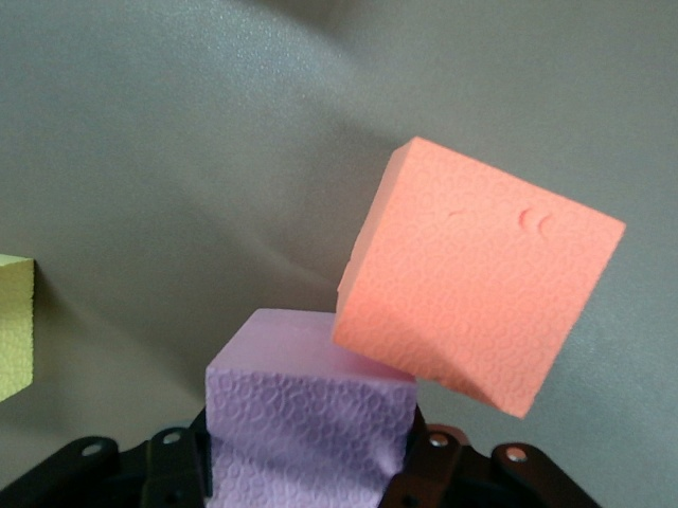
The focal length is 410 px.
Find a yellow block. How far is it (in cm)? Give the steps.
Pixel: (13, 323)
Opposite edges: (17, 256), (17, 392)
Span in pixels = 392 - 256 = 136 px
Physical span ≈ 6.0 cm
Depth = focal length · physical span / span in pixels = 410 · 6.0 / 136 = 18.1 cm
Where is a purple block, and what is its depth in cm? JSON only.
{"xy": [307, 409], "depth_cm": 11.3}
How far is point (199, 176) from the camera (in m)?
0.167
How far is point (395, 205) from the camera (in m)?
0.103
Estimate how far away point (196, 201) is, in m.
0.169
